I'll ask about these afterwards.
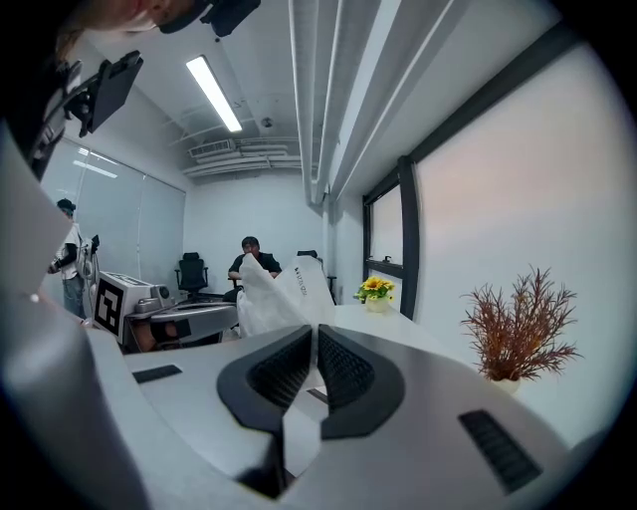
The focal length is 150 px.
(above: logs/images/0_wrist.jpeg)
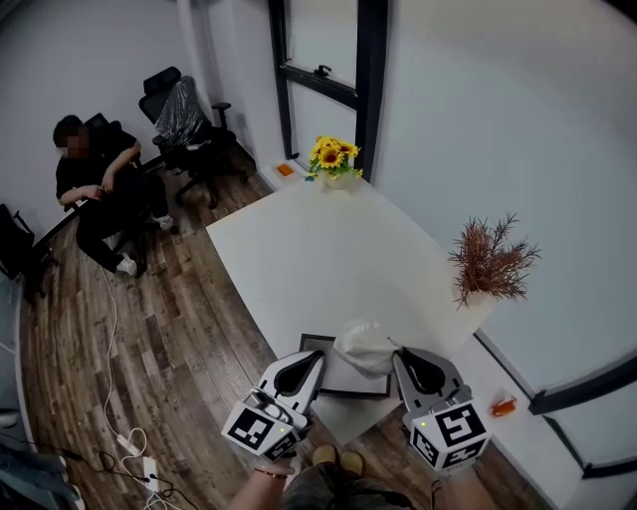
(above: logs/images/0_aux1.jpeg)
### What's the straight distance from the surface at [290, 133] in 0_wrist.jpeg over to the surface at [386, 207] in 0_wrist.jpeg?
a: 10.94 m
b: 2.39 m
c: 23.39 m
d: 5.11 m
b

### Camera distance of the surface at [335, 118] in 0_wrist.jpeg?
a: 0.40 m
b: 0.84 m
b

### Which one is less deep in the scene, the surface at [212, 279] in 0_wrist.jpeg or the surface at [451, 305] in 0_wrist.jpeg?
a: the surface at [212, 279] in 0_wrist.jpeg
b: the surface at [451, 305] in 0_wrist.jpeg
b

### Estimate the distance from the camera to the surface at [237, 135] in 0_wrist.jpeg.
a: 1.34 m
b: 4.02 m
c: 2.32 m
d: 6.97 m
c

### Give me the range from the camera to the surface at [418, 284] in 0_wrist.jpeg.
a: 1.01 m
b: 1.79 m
a

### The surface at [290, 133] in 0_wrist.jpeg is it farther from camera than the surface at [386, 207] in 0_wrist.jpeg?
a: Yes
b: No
a

